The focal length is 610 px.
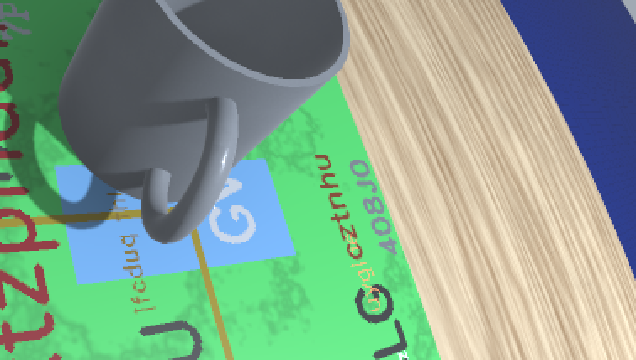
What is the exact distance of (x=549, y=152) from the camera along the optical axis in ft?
1.659

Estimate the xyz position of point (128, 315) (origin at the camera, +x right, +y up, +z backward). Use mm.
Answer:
(-71, -52, -220)

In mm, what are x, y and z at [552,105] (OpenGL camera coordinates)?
(228, 70, -558)

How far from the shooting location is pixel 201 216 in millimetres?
185

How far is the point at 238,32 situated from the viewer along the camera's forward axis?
0.881 ft

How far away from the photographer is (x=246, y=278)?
10.26 inches

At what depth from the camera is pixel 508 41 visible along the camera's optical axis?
56.1cm

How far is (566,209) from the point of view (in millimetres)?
480

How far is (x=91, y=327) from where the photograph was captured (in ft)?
0.683

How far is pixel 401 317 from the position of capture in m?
0.308

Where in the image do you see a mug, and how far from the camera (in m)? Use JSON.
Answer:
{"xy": [174, 79], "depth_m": 0.187}
